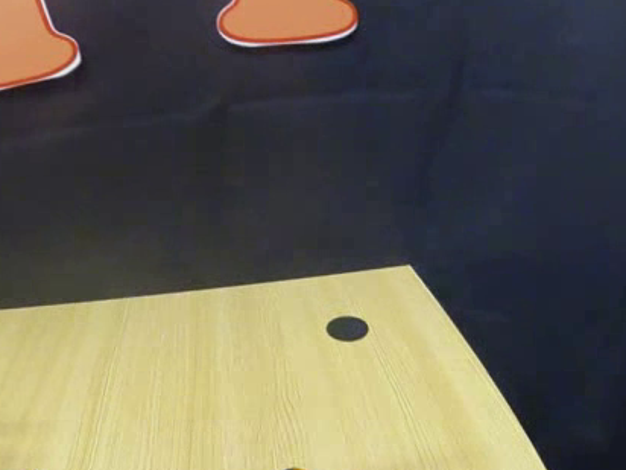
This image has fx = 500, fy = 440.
Pixel x=104, y=311 nearer to the lens than pixel x=173, y=49? True or false? Answer: false
Is it the case that pixel x=546, y=200 is closer to the camera than pixel x=221, y=377? True or false? Answer: false
Is it the case that pixel x=488, y=262 lies farther from the camera than pixel x=315, y=320? True or false? Answer: true
Straight-line distance, pixel x=107, y=148 to pixel x=173, y=49 (cm)? Round it. Answer: approx 16 centimetres
Tell me the distance from the viewpoint to pixel x=107, y=148. Answer in cm. Round it. Answer: Around 55 centimetres.
